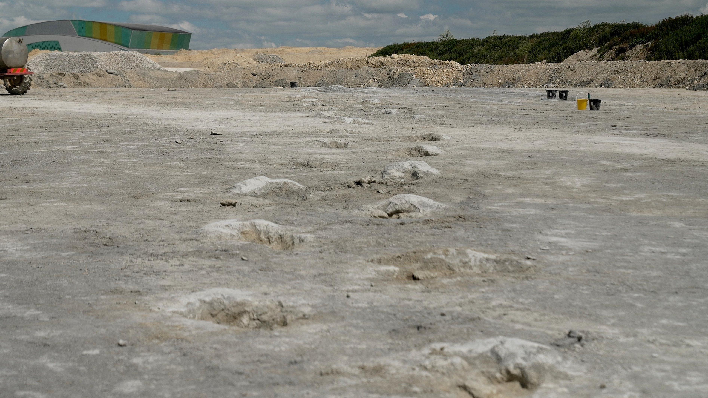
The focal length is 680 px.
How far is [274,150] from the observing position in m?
8.75

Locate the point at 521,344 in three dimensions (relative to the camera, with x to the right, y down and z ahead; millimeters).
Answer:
(627, 544, 2553)

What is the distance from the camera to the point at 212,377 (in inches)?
94.8

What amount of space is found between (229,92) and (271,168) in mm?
18769

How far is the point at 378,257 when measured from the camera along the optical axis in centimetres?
403

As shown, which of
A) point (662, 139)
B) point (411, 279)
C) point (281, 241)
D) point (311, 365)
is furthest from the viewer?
point (662, 139)

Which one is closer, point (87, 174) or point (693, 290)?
point (693, 290)

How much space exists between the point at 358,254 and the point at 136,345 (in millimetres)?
1662

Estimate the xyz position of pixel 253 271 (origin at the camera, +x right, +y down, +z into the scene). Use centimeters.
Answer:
(-55, 40, 372)

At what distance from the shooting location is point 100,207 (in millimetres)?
5406

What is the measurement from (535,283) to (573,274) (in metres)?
0.29

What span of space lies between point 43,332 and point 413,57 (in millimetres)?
38582

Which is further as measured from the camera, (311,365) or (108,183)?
(108,183)

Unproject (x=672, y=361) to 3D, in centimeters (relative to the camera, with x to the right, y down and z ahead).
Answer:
(117, 60, 251)

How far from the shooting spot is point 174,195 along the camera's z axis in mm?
5875

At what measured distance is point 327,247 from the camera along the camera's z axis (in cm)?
426

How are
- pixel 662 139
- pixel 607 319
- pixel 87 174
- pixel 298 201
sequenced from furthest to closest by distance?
pixel 662 139 > pixel 87 174 > pixel 298 201 > pixel 607 319

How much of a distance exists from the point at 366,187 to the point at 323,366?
388 centimetres

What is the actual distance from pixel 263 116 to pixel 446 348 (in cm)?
1185

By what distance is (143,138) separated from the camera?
9.93m

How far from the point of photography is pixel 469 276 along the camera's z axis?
12.1 feet

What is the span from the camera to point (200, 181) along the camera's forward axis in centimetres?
655

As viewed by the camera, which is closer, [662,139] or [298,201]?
[298,201]
